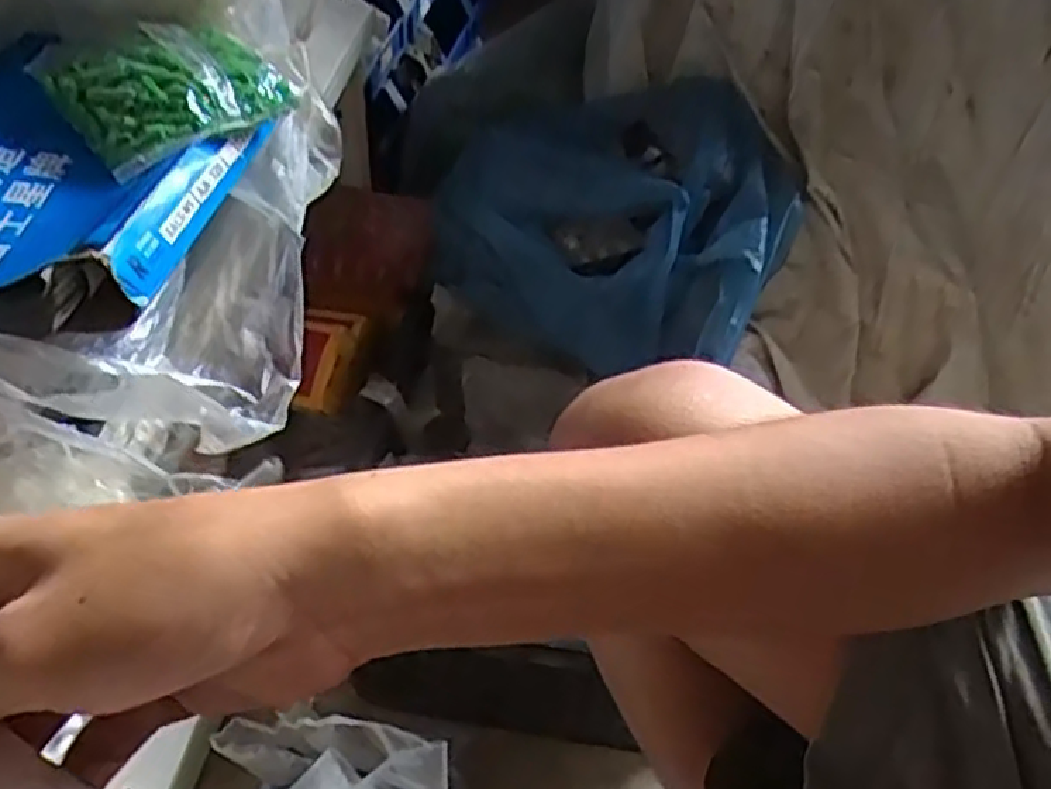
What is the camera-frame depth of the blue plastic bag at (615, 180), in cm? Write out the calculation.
Edges: (433, 223), (799, 223)
Actual span parallel to the image plane ≈ 30.8 cm
Span in pixels = 799 − 433 = 366 px
Focal length ≈ 900 px
Depth = focal length × actual span / span in pixels = 900 × 30.8 / 366 = 75.7 cm
